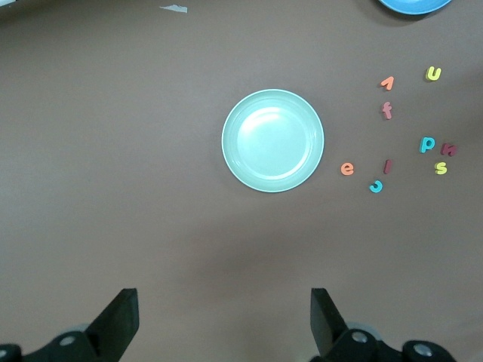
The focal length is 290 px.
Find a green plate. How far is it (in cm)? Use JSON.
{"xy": [272, 136], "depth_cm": 58.1}
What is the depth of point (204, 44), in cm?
56.4
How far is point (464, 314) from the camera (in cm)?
63.7
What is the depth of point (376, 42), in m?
0.564
